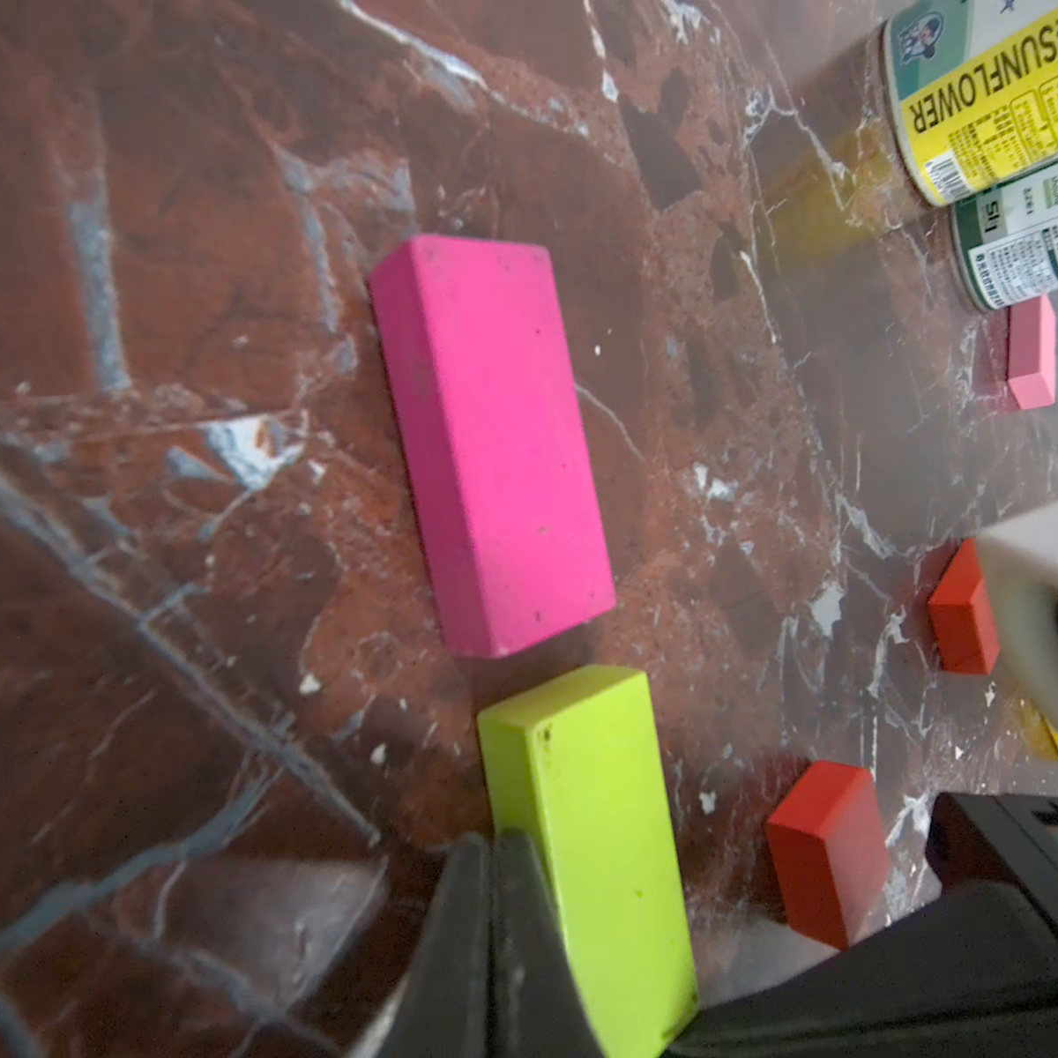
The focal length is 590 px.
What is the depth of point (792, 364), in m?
0.18
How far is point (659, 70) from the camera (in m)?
0.15
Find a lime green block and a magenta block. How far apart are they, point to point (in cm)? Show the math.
Lime green block: pixel (569, 747), depth ~ 9.5 cm
Magenta block: pixel (464, 295), depth ~ 9.0 cm
Difference in the image plane ~ 6.8 cm
Depth difference = 9.5 - 9.0 = 0.5 cm
Straight-line distance = sqrt(difference in the image plane**2 + depth difference**2) = sqrt(6.8**2 + 0.5**2) = 6.8 cm
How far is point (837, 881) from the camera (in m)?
0.14
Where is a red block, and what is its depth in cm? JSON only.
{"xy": [823, 828], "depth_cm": 14.4}
